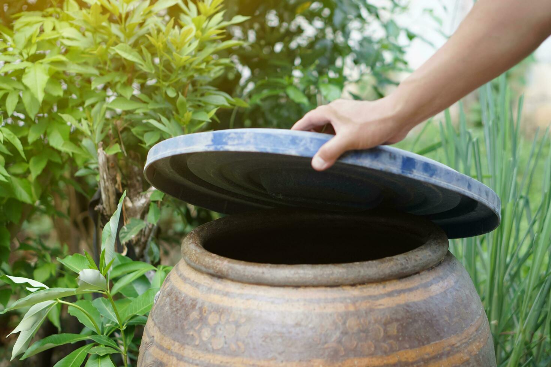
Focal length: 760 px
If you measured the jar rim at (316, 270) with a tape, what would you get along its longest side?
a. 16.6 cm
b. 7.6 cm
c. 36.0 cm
c. 36.0 cm
